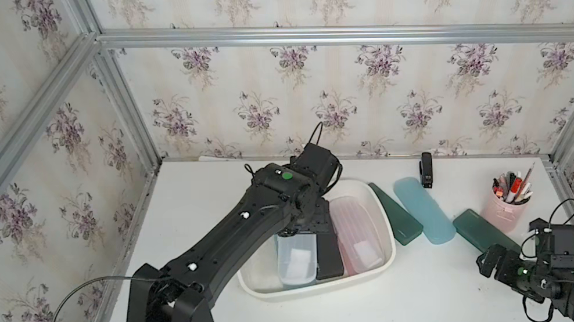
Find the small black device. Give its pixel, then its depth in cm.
(426, 167), 117.0 cm
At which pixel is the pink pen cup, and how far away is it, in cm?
(510, 192), 101.5 cm
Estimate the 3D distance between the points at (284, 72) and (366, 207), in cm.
39.9
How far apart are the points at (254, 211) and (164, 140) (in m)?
0.789
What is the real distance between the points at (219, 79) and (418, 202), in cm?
60.3
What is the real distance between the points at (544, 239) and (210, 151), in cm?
92.2
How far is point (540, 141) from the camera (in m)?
1.250
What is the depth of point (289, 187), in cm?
60.0
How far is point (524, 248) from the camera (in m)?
0.803
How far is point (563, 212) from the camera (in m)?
1.127
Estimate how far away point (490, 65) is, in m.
1.067
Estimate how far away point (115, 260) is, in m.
1.061
